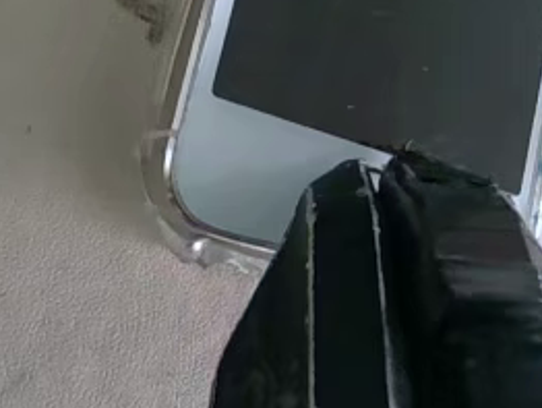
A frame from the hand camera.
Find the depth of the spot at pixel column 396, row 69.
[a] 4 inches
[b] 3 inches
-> a
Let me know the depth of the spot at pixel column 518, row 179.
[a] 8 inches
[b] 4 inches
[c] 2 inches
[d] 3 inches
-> b
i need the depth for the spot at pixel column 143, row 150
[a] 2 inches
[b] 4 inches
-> b
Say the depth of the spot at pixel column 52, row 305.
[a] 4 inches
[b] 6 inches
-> a
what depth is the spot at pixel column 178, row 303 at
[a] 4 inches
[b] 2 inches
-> a
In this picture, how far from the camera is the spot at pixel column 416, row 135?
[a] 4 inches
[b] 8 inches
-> a
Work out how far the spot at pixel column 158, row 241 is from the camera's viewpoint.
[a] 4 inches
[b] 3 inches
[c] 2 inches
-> a
